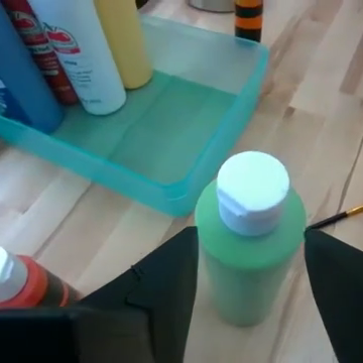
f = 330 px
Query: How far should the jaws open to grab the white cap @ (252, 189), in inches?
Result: 1.0
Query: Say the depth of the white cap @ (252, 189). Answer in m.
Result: 0.116
